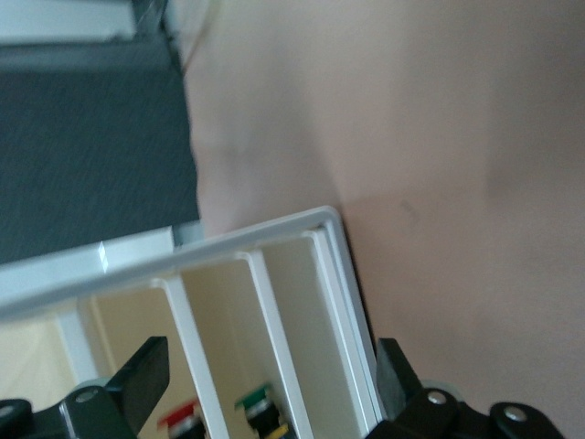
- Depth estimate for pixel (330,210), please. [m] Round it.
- It's 0.32 metres away.
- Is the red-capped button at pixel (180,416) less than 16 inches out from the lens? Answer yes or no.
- yes
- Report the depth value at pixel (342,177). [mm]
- That's 314 millimetres.
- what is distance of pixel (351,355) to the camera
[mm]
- Pixel (351,355) sits about 324 millimetres away.
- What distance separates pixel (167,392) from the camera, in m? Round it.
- Estimated at 0.28 metres.
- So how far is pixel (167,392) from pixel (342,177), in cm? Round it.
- Around 23 centimetres, point to point.
